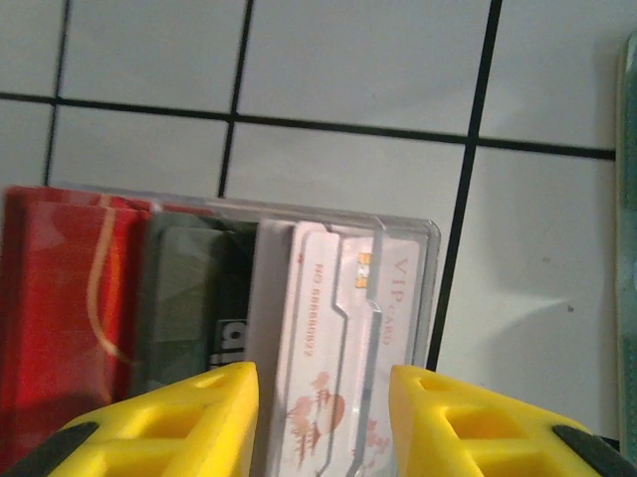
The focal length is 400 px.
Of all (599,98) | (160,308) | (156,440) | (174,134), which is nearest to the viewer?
(156,440)

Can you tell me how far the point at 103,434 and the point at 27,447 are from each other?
2.77 inches

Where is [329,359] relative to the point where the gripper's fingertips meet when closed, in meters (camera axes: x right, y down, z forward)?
(0.002, -0.001, 0.016)

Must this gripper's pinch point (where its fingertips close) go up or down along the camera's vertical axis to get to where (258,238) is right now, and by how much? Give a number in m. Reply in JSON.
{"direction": "up", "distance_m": 0.035}

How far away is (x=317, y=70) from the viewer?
0.163 metres

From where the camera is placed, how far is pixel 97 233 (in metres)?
0.104

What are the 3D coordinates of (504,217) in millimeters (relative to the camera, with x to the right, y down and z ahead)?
(69, -9, 145)

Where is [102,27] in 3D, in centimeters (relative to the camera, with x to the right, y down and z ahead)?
(-10.5, -10.4, 19.0)

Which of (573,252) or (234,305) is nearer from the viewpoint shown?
(234,305)

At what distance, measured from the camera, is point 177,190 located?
180 millimetres

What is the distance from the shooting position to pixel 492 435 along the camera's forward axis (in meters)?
0.074

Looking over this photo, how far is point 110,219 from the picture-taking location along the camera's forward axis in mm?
104

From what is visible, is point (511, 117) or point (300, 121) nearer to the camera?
point (511, 117)

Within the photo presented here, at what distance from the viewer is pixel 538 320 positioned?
0.466 ft

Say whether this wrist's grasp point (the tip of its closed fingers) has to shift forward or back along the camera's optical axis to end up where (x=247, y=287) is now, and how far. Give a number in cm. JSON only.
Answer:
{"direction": "forward", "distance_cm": 1.8}

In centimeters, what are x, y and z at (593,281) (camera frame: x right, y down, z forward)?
(9.8, 1.4, 13.7)

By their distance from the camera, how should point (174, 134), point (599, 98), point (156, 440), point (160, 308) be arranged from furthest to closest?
point (174, 134) > point (599, 98) > point (160, 308) > point (156, 440)

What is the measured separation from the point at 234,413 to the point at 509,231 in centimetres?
11.8

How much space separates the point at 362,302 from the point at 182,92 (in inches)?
5.22

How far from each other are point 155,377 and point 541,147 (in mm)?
149

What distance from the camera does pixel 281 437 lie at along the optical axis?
0.352 feet

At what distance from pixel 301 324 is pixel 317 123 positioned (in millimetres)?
91

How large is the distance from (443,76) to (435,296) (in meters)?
0.085

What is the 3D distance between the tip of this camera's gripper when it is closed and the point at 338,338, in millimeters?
18

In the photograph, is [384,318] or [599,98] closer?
[384,318]

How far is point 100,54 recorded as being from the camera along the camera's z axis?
19.0 cm

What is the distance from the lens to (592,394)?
13.8cm
